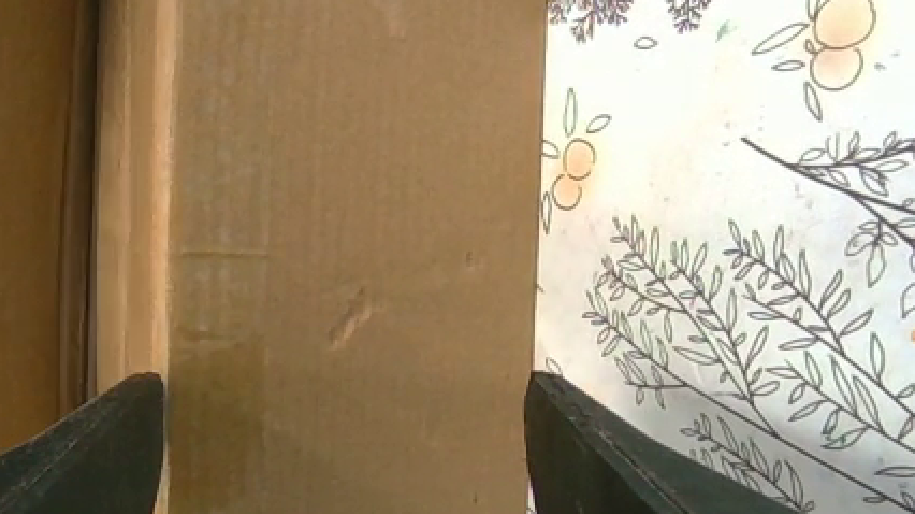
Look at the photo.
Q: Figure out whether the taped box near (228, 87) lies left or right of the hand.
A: left
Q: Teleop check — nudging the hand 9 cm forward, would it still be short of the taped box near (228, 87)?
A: no
